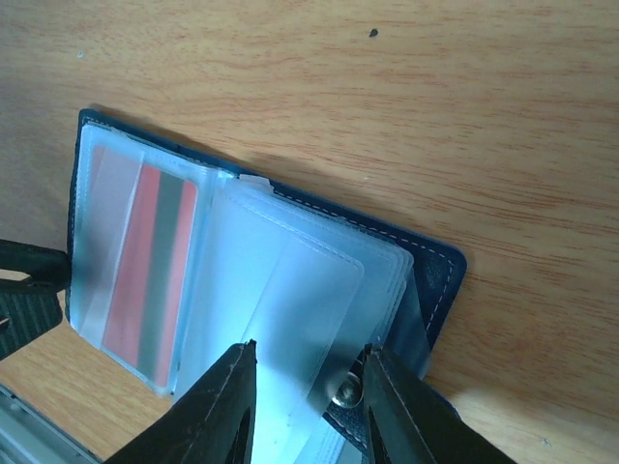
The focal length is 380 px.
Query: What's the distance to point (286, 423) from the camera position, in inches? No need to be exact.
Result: 4 inches from the camera.
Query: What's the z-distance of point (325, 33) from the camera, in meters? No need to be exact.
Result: That's 0.11 meters.
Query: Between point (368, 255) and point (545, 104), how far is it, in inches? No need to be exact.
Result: It comes to 2 inches.
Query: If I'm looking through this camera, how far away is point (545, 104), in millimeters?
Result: Maybe 86 millimeters.
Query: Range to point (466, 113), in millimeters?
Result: Maybe 94 millimeters.
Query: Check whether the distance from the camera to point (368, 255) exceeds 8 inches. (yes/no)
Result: no
